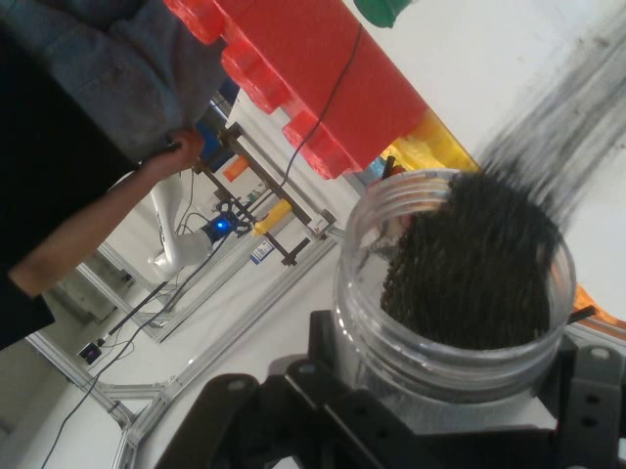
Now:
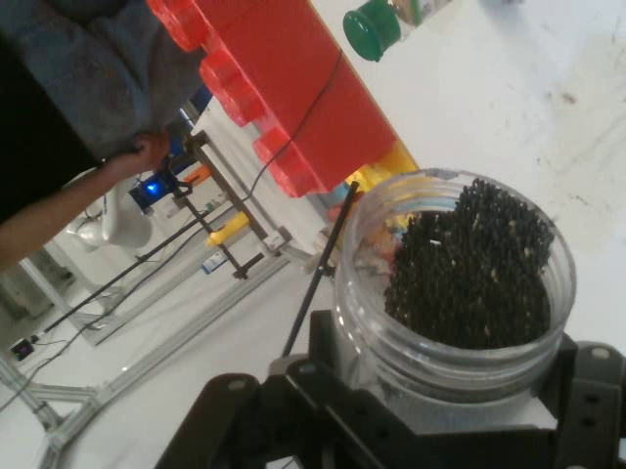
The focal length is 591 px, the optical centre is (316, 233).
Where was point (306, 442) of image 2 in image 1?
moved
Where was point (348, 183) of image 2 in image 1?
[384, 158]
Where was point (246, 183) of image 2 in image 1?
[283, 169]
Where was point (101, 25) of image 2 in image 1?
[121, 29]
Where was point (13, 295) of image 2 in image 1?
[77, 301]
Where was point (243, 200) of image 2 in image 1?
[281, 187]
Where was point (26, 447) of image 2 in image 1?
[104, 446]
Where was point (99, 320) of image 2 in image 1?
[160, 317]
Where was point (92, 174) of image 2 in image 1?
[131, 177]
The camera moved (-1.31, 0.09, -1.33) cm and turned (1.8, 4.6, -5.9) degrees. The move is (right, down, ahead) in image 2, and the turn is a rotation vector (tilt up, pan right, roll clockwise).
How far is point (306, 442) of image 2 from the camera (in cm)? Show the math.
Match in image 1: it moved, so can't triangulate
Depth ≈ 12.8 cm
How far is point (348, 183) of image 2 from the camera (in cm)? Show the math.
Match in image 1: (384, 158)
Lens distortion: small
Corrected for the turn = (384, 158) rotated by (-1.8, -4.6, 5.9) degrees = (343, 182)
Parallax in x = 343 − 348 = -5 px, too small to triangulate
Depth ≈ 127.0 cm
